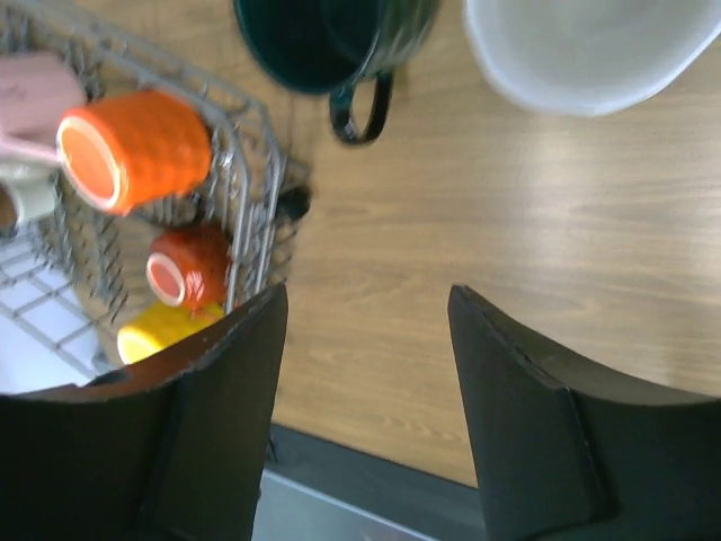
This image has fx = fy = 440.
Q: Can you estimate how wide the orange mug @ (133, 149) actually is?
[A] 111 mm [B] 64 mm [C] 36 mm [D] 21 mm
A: [A] 111 mm
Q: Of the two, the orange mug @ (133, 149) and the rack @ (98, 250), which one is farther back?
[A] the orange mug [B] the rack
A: [B] the rack
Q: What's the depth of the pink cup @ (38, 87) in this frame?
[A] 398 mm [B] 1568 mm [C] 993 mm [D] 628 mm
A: [A] 398 mm
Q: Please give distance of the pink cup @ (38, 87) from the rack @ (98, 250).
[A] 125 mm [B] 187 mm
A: [B] 187 mm
